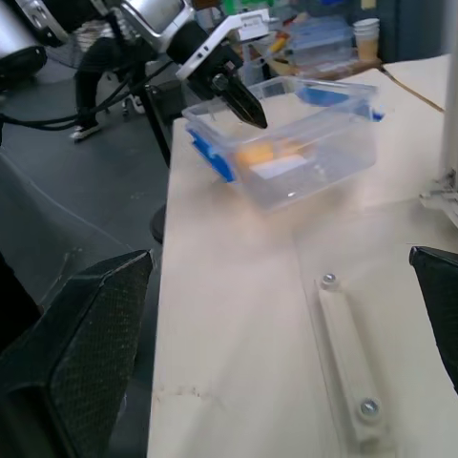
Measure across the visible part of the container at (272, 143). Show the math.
Actual span: about 16.5 cm
Endpoints: (211, 165), (371, 110)
Span in pixels = sqrt((371 - 211)^2 + (165 - 110)^2) = 169 px
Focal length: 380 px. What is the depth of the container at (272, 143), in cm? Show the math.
Depth = focal length * actual span / span in pixels = 380 * 16.5 / 169 = 37.1 cm
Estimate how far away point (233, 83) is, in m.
0.415
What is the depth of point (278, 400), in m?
0.243
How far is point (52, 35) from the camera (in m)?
0.357
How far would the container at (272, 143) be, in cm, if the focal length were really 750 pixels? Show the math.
Depth = focal length * actual span / span in pixels = 750 * 16.5 / 169 = 73.2 cm
